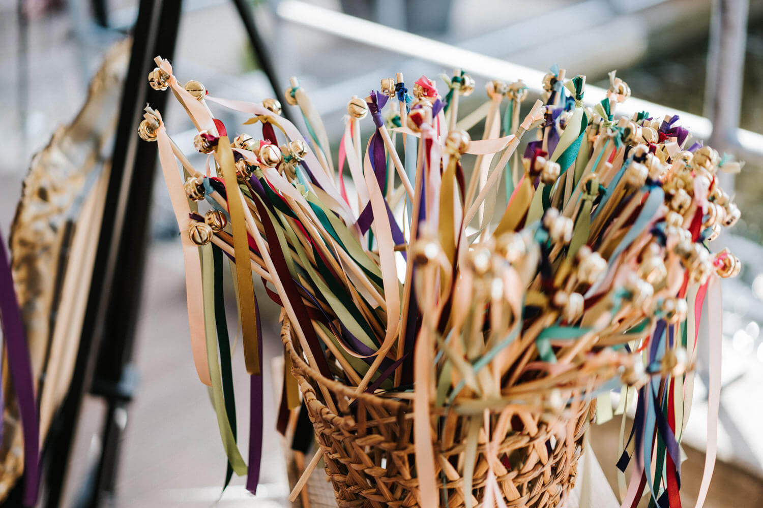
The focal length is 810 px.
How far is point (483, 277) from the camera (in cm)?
38.7
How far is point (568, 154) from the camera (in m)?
0.494
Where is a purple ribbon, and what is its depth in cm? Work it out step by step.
Position in the image: (256, 417)
Endpoints: (253, 494), (256, 294)
Size in the image = √((256 - 253)² + (494 - 294)²) = 200 px
Real size ≈ 12.8 cm
Distance from the camera = focal length × real size / size in the image = 810 × 12.8 / 200 = 51.8 cm
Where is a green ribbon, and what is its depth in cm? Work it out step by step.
Position in the image: (214, 364)
Endpoints: (203, 246), (235, 472)
Size in the image = √((235 - 203)² + (472 - 246)²) = 228 px
Real size ≈ 14.6 cm
Distance from the camera = focal length × real size / size in the image = 810 × 14.6 / 228 = 51.9 cm
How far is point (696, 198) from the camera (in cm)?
43.7
